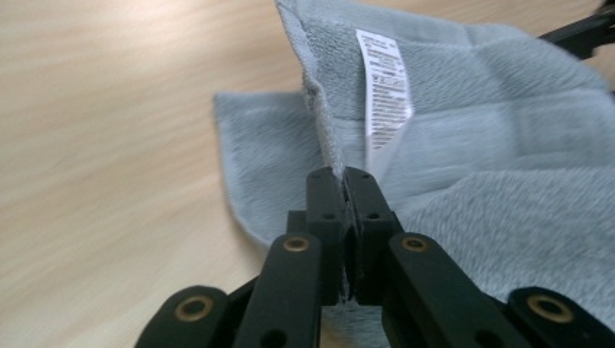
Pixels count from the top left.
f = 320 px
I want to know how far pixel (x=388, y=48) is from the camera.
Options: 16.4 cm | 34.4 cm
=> 16.4 cm
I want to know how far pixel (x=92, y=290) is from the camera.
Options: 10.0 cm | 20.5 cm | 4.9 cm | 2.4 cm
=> 10.0 cm
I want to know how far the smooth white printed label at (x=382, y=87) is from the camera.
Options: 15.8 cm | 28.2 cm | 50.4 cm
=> 15.8 cm
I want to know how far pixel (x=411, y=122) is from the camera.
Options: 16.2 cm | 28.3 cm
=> 16.2 cm
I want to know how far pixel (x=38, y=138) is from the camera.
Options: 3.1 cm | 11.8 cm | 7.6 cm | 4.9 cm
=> 11.8 cm
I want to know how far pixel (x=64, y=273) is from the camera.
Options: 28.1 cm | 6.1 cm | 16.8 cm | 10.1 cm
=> 10.1 cm
